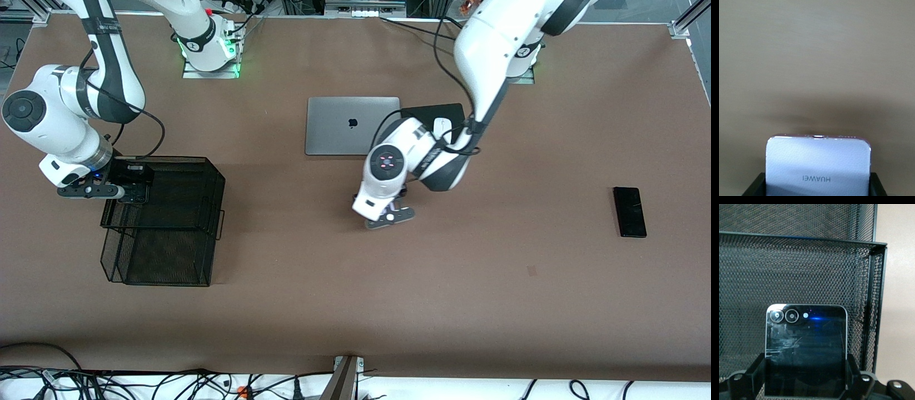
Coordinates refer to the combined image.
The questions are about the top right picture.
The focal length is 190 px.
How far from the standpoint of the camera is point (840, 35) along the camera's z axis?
0.599 feet

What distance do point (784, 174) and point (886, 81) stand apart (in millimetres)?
127

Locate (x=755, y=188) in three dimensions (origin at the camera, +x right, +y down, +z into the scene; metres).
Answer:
(-0.041, 0.061, 0.127)

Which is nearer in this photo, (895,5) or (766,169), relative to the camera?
(766,169)

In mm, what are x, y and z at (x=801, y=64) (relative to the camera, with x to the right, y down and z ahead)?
(-15, -33, 191)

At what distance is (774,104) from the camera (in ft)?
0.656

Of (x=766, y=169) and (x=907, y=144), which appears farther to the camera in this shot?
(x=907, y=144)

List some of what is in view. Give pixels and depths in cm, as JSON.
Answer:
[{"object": "small pale lavender-white phone", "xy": [819, 169], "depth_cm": 12.6}]

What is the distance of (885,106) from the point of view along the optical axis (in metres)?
0.188

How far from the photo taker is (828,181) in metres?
0.125

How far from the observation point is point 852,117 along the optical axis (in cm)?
19.4

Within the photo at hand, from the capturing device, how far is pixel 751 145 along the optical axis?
0.689ft

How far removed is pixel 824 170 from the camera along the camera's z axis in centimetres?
12.6

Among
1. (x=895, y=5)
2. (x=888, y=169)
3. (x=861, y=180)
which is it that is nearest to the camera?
(x=861, y=180)

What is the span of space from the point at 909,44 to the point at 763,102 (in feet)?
0.510

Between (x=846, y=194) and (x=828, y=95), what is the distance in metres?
0.097

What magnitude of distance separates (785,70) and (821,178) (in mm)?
112

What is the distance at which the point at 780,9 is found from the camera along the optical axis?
0.607ft
